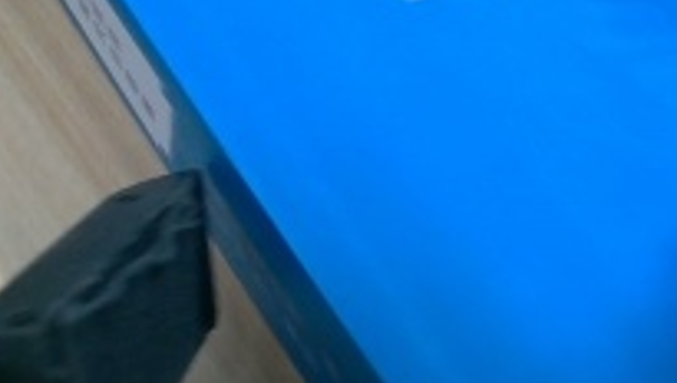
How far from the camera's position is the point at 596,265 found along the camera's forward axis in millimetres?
87

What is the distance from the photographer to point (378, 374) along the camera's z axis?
79 mm

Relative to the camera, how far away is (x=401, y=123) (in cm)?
8.6

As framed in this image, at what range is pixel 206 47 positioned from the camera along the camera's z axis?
0.281 ft

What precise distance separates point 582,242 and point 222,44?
0.164 feet

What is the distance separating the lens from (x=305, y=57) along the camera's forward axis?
0.09 meters

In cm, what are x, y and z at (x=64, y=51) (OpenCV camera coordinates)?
(-4.9, -2.6, 13.7)

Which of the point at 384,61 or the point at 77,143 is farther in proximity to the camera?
the point at 77,143

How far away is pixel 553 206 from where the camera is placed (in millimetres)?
88

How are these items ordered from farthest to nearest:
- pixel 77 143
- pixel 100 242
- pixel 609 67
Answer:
pixel 77 143, pixel 609 67, pixel 100 242

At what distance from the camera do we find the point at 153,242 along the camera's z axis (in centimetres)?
7.8

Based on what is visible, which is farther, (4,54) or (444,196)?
(4,54)

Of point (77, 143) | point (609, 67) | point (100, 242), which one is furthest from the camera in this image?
point (77, 143)

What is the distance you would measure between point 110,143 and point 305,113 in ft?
0.17

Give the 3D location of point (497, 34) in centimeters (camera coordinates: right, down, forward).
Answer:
(2.1, -2.1, 9.2)

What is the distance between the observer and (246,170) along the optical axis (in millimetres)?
82

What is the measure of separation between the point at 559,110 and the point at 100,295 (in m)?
0.06

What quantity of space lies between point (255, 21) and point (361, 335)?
0.129 ft

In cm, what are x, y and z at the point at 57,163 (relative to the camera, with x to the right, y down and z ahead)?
(-4.5, -0.5, 12.5)

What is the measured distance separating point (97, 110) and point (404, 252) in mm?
72

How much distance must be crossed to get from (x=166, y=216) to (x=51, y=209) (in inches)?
1.85

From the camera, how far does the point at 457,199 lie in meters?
0.09

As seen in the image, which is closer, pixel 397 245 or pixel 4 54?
pixel 397 245
